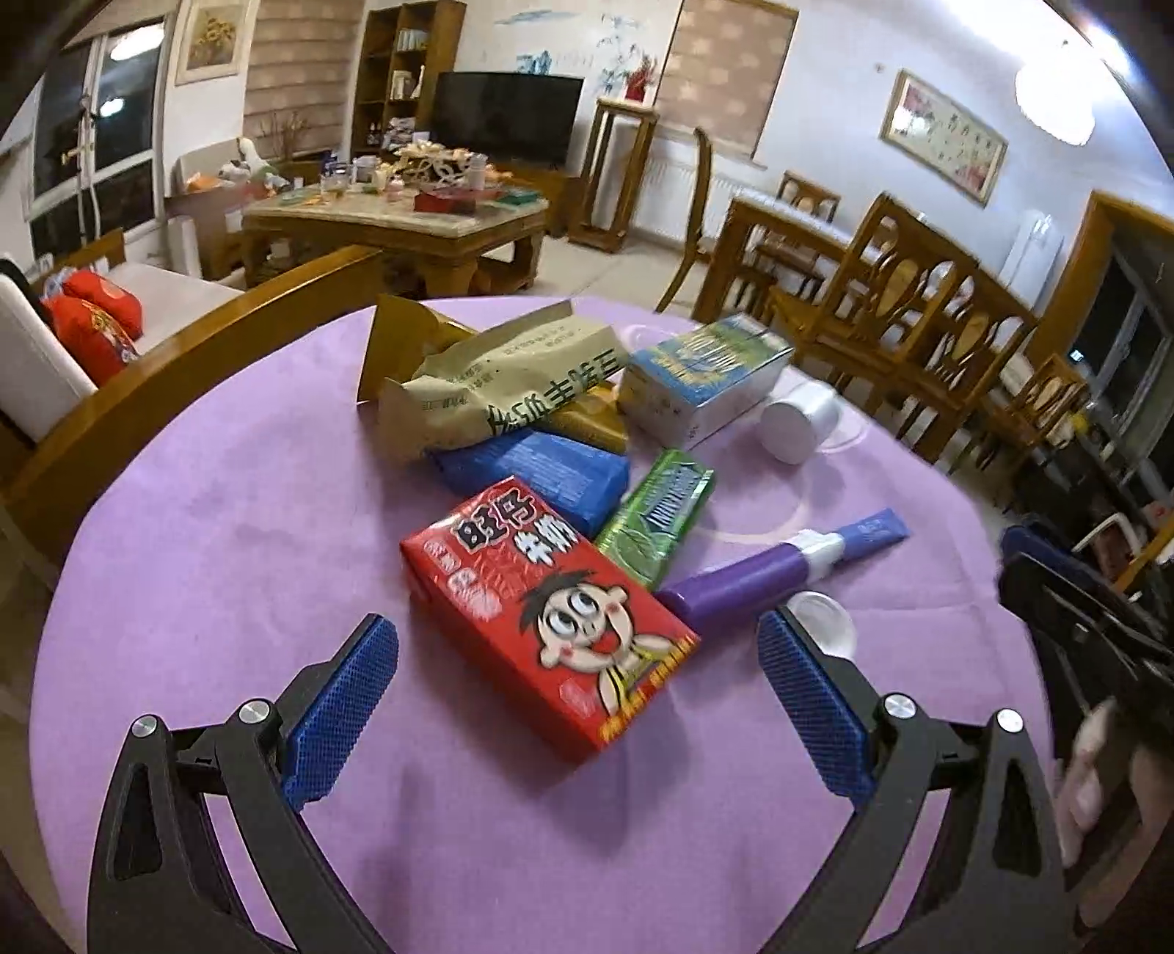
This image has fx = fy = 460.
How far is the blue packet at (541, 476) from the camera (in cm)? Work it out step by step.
Physical span ≈ 6.5 cm
Edges: (458, 449), (619, 501)
Span in the image = √((619 − 458)² + (501 − 449)²) = 169 px
Distance = focal length × physical span / span in the image = 460 × 6.5 / 169 = 17.7 cm
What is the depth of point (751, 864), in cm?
9.9
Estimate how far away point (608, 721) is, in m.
0.10
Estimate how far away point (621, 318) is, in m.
0.32
